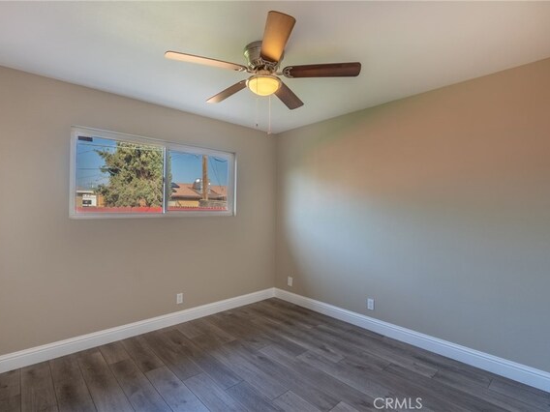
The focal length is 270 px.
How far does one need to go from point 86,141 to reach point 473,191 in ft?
12.0

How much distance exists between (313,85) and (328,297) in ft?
8.28

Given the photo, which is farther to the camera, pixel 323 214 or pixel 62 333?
pixel 323 214

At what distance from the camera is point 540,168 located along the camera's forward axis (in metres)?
2.14

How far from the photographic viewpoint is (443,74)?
7.80ft

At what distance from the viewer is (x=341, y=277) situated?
3397 mm

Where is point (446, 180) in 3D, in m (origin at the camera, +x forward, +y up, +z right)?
(2.60, 0.24, 1.62)

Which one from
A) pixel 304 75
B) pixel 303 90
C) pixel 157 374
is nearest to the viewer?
pixel 304 75

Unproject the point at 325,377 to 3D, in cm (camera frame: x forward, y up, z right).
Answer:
(223, -140, 41)

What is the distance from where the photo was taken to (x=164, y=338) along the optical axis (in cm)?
285

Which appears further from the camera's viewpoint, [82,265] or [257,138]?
[257,138]

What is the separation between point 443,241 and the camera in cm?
261

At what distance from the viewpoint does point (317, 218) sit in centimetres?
370

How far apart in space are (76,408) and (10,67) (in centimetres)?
269

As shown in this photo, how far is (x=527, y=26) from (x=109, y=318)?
4.09m

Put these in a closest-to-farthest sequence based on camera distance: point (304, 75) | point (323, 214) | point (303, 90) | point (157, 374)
point (304, 75)
point (157, 374)
point (303, 90)
point (323, 214)

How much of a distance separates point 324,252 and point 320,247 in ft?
0.35

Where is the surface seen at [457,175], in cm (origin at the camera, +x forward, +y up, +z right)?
(253, 28, 168)

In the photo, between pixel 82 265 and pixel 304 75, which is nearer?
pixel 304 75

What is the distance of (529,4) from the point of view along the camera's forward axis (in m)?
1.56

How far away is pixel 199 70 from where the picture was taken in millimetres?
2285

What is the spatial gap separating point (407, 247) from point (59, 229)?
3.35 m

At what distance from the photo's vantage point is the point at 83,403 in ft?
6.22
